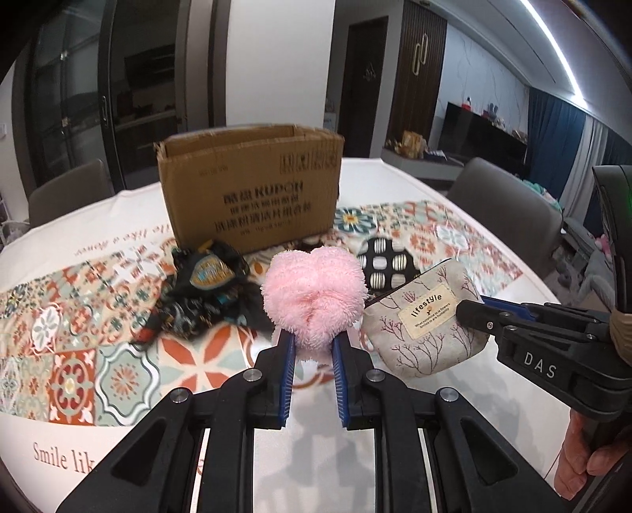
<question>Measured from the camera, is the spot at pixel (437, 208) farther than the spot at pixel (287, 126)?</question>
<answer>Yep</answer>
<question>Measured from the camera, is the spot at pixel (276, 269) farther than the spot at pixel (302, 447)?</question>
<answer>Nope</answer>
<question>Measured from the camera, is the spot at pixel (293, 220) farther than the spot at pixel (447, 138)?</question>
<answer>Nope</answer>
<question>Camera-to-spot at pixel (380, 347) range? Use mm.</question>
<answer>182</answer>
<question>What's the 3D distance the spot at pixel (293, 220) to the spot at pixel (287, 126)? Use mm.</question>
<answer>187</answer>
